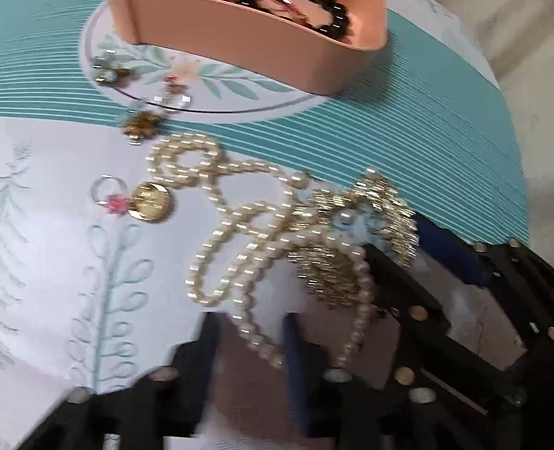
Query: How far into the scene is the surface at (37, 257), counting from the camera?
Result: roughly 0.097 meters
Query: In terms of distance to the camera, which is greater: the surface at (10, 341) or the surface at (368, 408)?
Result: the surface at (10, 341)
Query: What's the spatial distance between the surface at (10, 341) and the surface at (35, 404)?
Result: roughly 0.035 meters
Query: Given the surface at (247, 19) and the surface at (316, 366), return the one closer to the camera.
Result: the surface at (316, 366)
